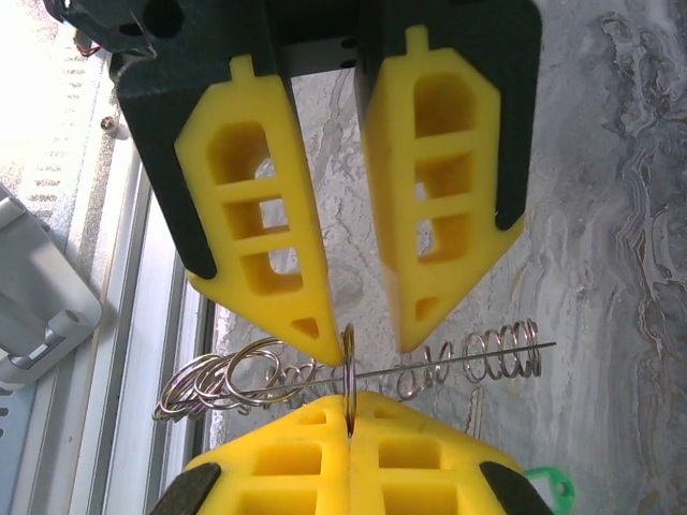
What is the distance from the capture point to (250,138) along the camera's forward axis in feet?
0.257

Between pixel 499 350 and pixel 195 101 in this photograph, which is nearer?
pixel 195 101

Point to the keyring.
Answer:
(350,403)

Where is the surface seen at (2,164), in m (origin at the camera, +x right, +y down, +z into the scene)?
(-0.229, -0.062, 0.278)

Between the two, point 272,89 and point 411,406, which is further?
point 411,406

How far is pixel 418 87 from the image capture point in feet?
0.233

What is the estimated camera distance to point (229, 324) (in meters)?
0.247

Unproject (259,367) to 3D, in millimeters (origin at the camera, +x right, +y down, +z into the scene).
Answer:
(-49, 63, 239)

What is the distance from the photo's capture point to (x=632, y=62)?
29.6 centimetres

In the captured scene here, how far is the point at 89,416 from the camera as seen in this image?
0.232m

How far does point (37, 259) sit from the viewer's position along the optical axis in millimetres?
244

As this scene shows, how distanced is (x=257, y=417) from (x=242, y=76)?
205 millimetres

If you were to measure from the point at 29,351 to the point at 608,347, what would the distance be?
0.315 metres

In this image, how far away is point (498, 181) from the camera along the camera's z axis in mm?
78

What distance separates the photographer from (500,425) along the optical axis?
22.9cm

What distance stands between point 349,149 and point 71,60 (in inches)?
8.46

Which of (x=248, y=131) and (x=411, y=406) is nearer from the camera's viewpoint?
(x=248, y=131)

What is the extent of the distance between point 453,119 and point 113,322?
0.787 ft
